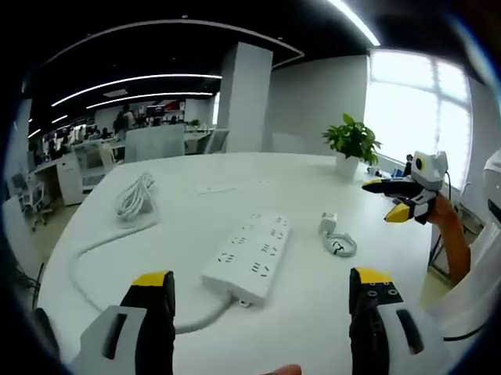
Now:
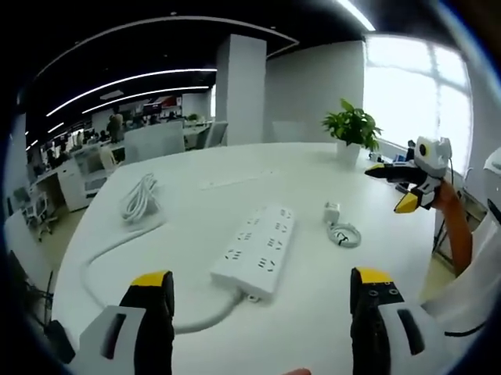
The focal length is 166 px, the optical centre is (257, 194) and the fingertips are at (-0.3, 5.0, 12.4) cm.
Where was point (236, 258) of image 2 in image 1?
[229, 261]
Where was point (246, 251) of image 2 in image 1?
[239, 255]
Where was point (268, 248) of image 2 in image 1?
[263, 254]
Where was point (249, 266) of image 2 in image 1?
[242, 270]
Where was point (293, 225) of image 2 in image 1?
[288, 233]
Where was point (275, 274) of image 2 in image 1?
[268, 279]
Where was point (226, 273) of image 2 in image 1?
[218, 276]
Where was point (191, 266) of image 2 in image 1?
[184, 267]
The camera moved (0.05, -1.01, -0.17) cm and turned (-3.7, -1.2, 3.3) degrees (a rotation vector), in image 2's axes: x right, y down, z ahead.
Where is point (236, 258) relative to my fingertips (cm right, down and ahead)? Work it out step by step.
In image 1: (229, 261)
Lens distortion: small
With the camera's turn undone = (229, 261) rotated by (3.7, 1.2, -3.3) degrees = (237, 250)
Parallax in y = 250 − 258 = -8 px, too small to triangulate
Estimated depth ≈ 22.6 cm
Right of the camera ≈ -3.0 cm
Down from the camera ≈ 9.3 cm
Offset = (right, down, depth) − fingertips = (-3.0, 9.3, 22.6) − (-0.3, 5.0, 12.4) = (-2.7, 4.3, 10.2) cm
If I closed now, would that point be between the fingertips? no
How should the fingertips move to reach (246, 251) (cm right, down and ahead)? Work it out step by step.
In image 1: (239, 255)
Lens distortion: small
With the camera's turn undone = (239, 255) rotated by (3.7, 1.2, -3.3) degrees = (246, 244)
Parallax in y = 244 − 251 = -7 px, too small to triangulate
Estimated depth ≈ 23.8 cm
Right of the camera ≈ -1.6 cm
Down from the camera ≈ 8.6 cm
Offset = (right, down, depth) − fingertips = (-1.6, 8.6, 23.8) − (-0.3, 5.0, 12.4) = (-1.3, 3.6, 11.4) cm
If I closed now, would that point be between the fingertips? no
